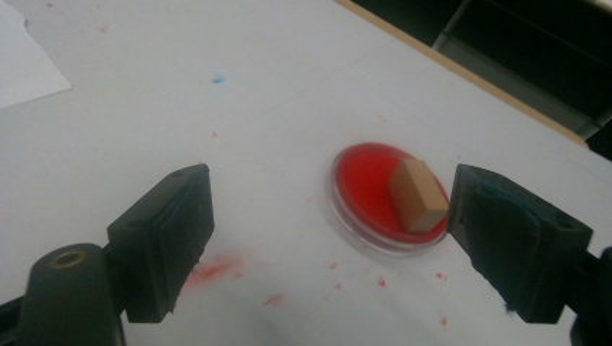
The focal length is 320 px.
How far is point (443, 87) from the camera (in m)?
0.350
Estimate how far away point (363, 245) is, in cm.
17.7
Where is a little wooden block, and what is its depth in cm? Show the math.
Pixel: (417, 195)
Edge pixels: (400, 161), (432, 227)
Size in pixels = sqrt((432 - 400)^2 + (227 - 161)^2) = 73 px
Physical size ≈ 3.9 cm
Depth = focal length * physical size / size in pixels = 320 * 3.9 / 73 = 17.1 cm
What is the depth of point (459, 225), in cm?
9.3
